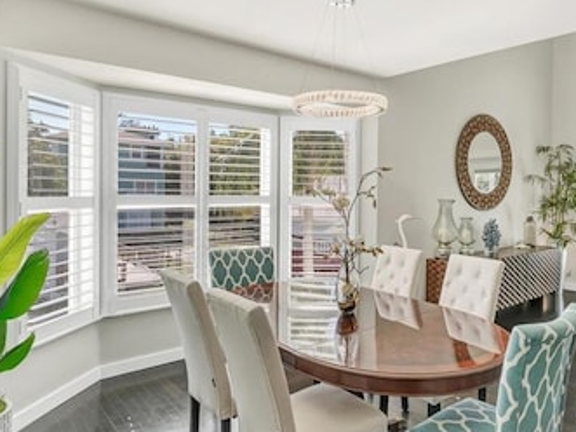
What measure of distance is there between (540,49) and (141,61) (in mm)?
5374

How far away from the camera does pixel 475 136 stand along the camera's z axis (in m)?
5.24

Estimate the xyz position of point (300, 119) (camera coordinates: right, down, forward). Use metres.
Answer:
(0.16, -0.95, 4.51)

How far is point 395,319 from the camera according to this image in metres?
2.47

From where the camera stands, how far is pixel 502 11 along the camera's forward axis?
261 centimetres

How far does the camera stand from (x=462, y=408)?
6.44ft

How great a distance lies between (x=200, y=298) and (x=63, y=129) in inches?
76.9

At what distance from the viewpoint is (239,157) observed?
14.4 feet

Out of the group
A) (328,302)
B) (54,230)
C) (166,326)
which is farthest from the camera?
(166,326)

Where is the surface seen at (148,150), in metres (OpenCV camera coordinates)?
(-1.05, -0.54, 4.04)

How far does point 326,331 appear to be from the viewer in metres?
2.36

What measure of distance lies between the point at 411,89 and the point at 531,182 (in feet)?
8.68

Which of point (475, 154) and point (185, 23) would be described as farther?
point (475, 154)

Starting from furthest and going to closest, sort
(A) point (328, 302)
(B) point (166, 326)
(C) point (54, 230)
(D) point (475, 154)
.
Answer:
(D) point (475, 154)
(B) point (166, 326)
(C) point (54, 230)
(A) point (328, 302)

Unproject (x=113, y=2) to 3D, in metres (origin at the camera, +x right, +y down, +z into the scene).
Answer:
(-1.01, -1.32, 3.08)

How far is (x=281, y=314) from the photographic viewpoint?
2740 mm

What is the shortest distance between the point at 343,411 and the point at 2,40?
274cm

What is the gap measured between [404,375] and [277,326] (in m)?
0.93

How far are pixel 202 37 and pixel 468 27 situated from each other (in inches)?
77.5

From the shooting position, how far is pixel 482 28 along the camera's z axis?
9.62 ft

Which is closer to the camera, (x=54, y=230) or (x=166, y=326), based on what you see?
(x=54, y=230)

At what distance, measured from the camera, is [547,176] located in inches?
237

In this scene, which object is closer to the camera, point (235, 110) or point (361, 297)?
point (361, 297)
